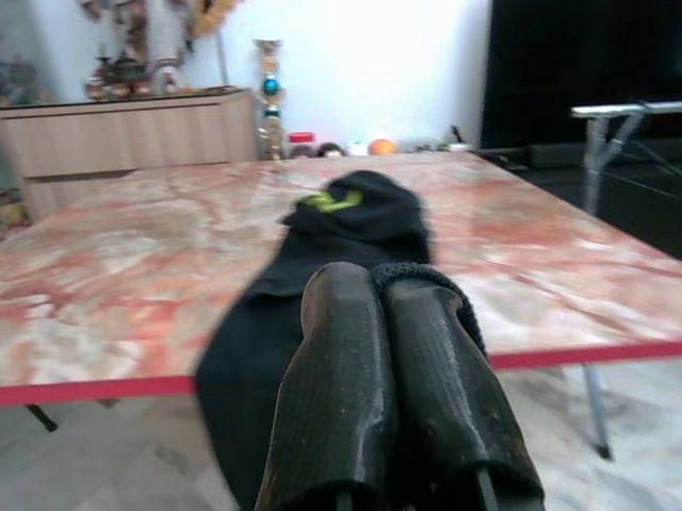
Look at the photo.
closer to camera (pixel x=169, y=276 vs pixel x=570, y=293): pixel x=570, y=293
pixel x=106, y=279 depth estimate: 20.3 inches
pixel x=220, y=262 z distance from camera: 21.1 inches
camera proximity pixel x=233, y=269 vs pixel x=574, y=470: pixel x=233, y=269
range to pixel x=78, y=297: 18.7 inches
